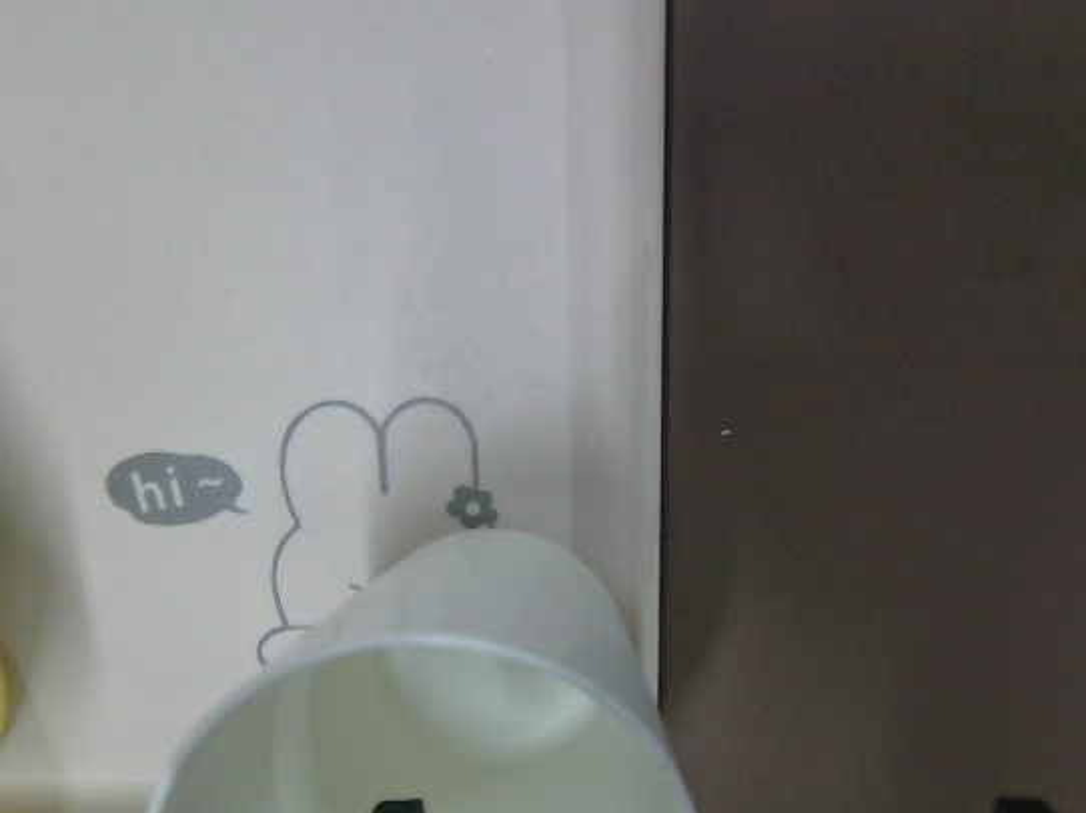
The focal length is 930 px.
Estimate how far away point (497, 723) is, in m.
0.216
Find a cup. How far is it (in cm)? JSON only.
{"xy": [473, 685], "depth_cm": 21.4}
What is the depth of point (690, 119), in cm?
18.7
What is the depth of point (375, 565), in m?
0.206
